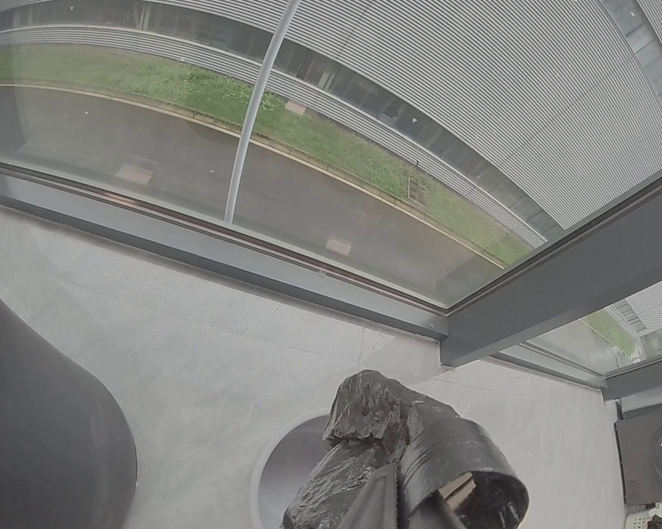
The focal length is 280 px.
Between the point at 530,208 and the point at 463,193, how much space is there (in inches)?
5.73

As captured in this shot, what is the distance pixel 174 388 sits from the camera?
0.470 meters

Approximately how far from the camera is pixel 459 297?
2.412 ft

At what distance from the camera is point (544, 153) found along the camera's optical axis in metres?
0.375

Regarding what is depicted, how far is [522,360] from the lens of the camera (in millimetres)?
843

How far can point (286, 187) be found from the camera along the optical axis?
54.5cm

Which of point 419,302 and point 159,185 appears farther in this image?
point 419,302

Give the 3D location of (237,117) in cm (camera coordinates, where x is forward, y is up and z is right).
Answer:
(44.3, 23.9, -15.6)

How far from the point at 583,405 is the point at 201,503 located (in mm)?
1755

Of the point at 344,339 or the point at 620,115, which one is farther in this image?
the point at 344,339

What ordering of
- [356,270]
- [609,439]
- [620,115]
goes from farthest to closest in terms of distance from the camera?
[609,439] → [356,270] → [620,115]

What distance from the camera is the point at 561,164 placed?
1.240 feet

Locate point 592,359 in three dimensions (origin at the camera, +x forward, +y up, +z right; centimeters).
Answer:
(96.3, -43.2, 132.2)

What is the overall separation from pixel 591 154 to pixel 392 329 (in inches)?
23.93

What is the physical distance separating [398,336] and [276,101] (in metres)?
0.602

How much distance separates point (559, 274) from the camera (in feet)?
1.555

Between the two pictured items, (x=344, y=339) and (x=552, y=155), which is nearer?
(x=552, y=155)

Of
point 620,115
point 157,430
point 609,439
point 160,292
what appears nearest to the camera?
point 620,115

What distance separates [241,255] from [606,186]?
761 millimetres

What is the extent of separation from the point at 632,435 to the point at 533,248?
1941mm

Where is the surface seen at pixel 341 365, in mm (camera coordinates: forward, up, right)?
(619, -231, 19)

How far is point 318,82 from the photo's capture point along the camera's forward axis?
0.385 metres

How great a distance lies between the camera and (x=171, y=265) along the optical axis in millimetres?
597
